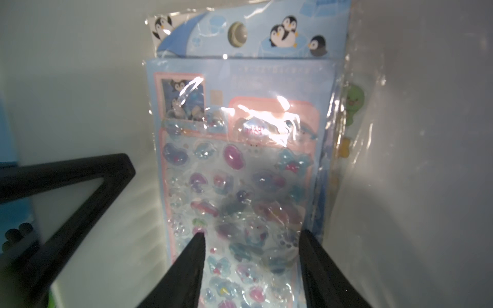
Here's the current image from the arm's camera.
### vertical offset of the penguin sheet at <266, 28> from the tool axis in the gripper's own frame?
The gripper should go 9.7 cm up.

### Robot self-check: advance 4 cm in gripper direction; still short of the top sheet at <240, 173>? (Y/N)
N

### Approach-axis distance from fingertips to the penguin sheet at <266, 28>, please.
The penguin sheet at <266, 28>: 2.5 cm.

